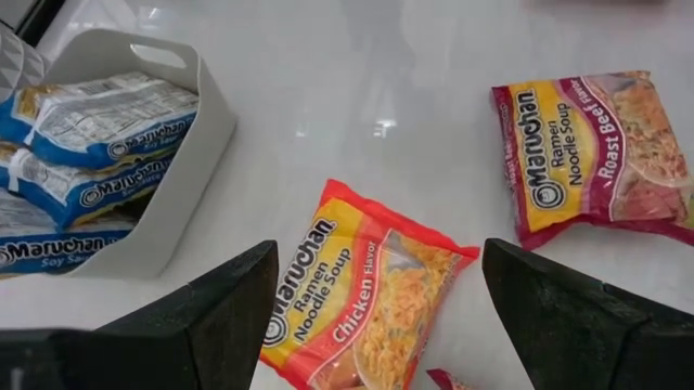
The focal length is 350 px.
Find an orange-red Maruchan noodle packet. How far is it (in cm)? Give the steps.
Position in the image: (374, 269)
Edge pixels: (288, 268), (426, 337)
Size in pixels = √((426 − 288)² + (337 − 268)²) = 154 px
Physical size ≈ 10.3 cm
Depth = focal length × physical size / size in pixels = 350 × 10.3 / 154 = 23.4 cm
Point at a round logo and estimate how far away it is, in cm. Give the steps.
Position in the image: (275, 334)
Edge pixels: (273, 345), (280, 316)
Size in pixels = √((280 − 273)² + (345 − 316)²) = 30 px
Physical size ≈ 1.9 cm
Depth = focal length × physical size / size in pixels = 350 × 1.9 / 30 = 22.2 cm
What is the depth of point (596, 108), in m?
0.254
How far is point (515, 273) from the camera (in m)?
0.088
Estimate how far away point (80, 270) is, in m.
0.223
